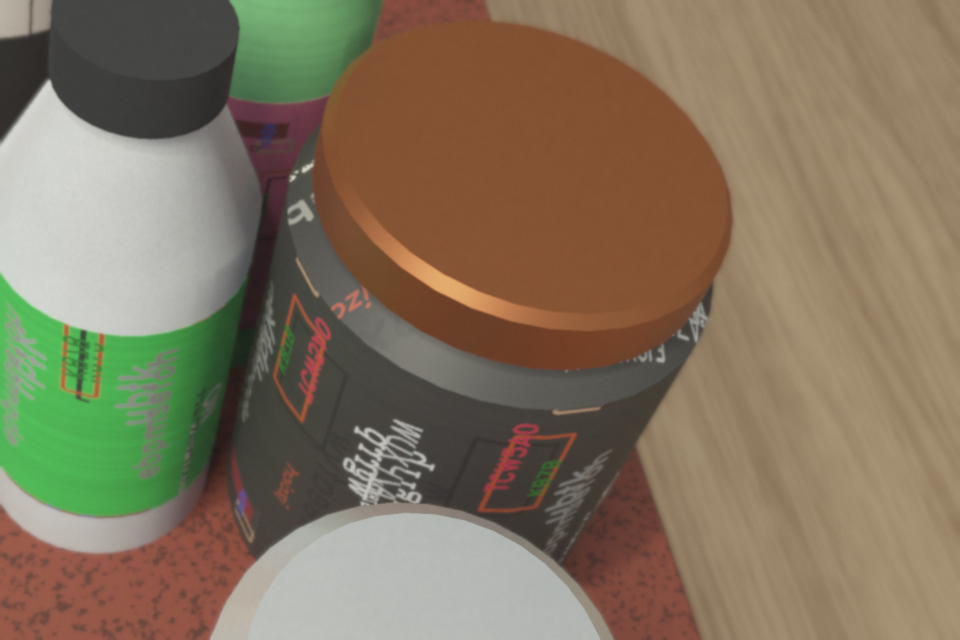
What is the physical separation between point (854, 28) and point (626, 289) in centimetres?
157.2

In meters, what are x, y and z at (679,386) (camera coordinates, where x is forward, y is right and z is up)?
(1.280, 0.179, -0.060)

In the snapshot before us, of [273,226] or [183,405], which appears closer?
[183,405]

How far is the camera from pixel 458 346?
241 mm

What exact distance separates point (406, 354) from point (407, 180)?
30 mm

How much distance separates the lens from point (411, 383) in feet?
0.809

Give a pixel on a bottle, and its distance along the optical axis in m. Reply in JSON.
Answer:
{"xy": [121, 271], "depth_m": 0.245}

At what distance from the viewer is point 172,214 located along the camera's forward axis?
24.3 cm

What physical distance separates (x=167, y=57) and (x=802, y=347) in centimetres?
118.1

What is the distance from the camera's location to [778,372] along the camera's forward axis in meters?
1.323

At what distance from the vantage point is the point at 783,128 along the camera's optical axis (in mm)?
1556

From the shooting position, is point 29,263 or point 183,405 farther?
point 183,405

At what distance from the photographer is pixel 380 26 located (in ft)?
1.489

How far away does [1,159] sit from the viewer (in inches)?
9.91

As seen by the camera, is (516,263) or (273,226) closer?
(516,263)

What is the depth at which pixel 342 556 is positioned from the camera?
0.176 m

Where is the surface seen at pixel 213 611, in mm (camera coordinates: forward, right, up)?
(313, -58, -64)

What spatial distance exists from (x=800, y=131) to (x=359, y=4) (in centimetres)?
134.0
